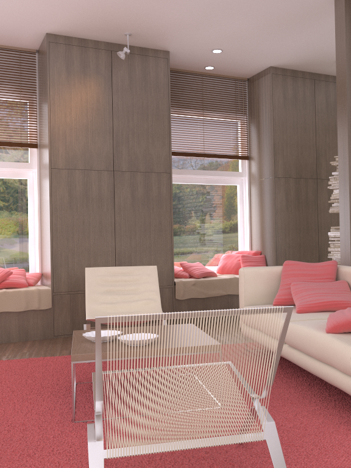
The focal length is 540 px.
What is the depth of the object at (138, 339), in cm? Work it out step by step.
Opposite edges: (118, 338), (158, 337)
Physical span ~ 24.3 cm
Span in the image = sqrt((158 - 118)**2 + (338 - 337)**2) = 40 px
Depth = focal length * physical span / span in the image = 540 * 24.3 / 40 = 328.1 cm
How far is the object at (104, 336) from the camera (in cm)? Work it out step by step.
Opposite edges: (82, 333), (121, 333)
Physical span ~ 24.2 cm
Span in the image = 121 - 82 = 39 px
Depth = focal length * physical span / span in the image = 540 * 24.2 / 39 = 335.1 cm
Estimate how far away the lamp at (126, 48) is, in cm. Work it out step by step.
Opposite edges: (131, 33), (121, 58)
Physical span ~ 29.1 cm
Span in the image = sqrt((131 - 121)**2 + (58 - 33)**2) = 27 px
Depth = focal length * physical span / span in the image = 540 * 29.1 / 27 = 582.0 cm
